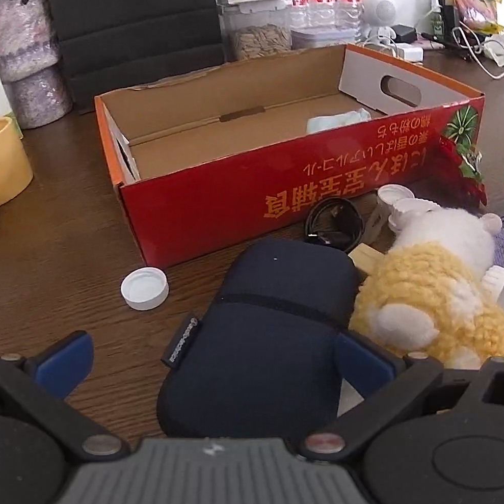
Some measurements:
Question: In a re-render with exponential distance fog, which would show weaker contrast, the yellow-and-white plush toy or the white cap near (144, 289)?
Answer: the white cap

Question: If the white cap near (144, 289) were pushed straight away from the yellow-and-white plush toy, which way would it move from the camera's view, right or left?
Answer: left

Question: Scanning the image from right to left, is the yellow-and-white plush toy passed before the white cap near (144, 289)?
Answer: yes

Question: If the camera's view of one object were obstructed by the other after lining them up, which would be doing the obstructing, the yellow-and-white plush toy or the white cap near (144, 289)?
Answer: the yellow-and-white plush toy

